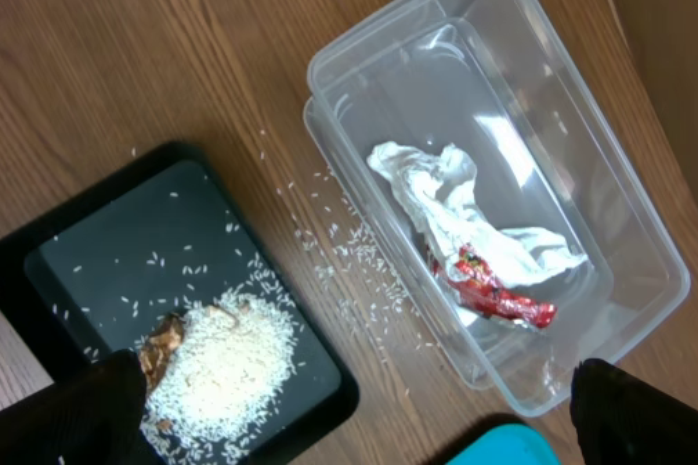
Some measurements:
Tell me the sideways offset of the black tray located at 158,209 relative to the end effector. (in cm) Roughly 17.4 centimetres left.
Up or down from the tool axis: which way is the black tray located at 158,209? The gripper should go down.
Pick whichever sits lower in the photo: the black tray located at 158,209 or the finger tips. The finger tips are lower in the photo.
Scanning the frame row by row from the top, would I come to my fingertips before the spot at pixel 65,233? No.
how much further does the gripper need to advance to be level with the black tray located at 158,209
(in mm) Around 275 millimetres forward.
